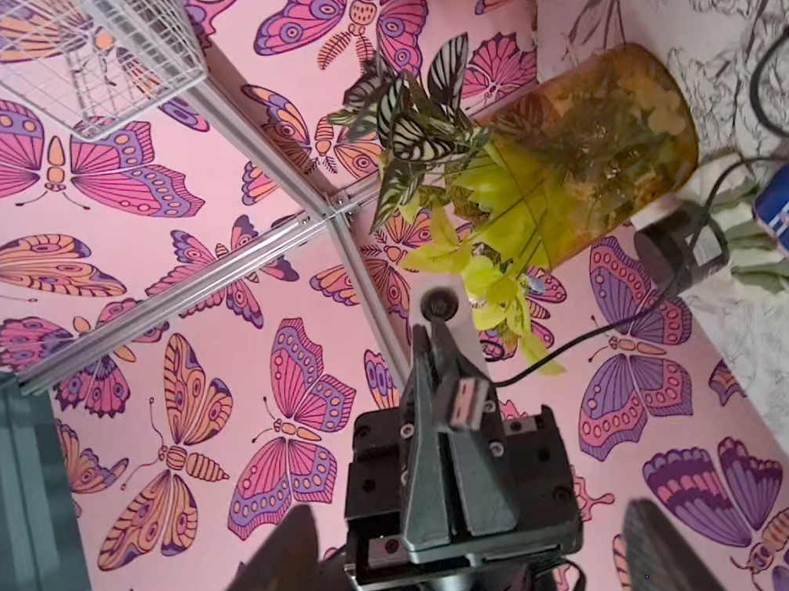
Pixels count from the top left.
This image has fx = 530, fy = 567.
forward distance from the fingertips along the tool axis to the USB plug at pixel <463, 404> = 7.9 cm
the USB plug at pixel <463, 404> L-R distance from jaws = 0.3 cm to the left
